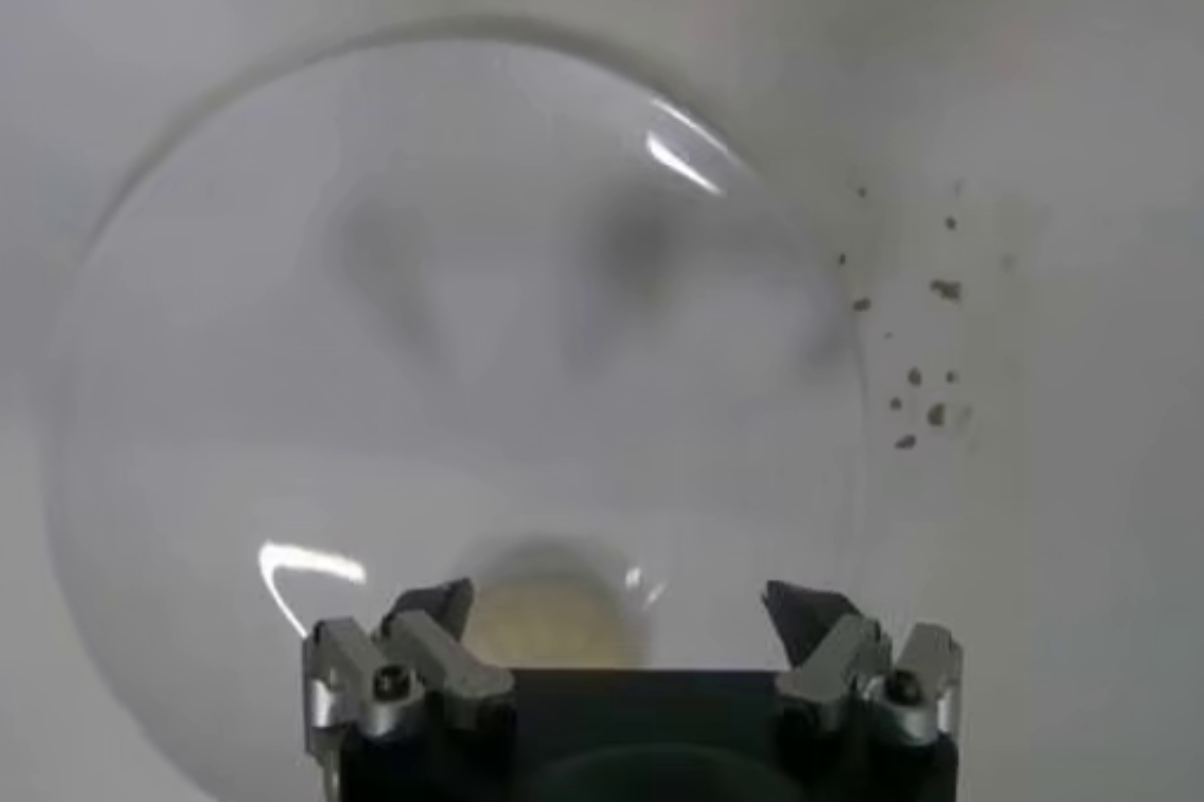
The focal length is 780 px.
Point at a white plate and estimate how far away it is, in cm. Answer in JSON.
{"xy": [459, 333], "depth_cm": 31.2}
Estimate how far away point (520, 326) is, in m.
0.315
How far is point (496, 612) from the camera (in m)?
0.312
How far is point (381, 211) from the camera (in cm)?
30.0
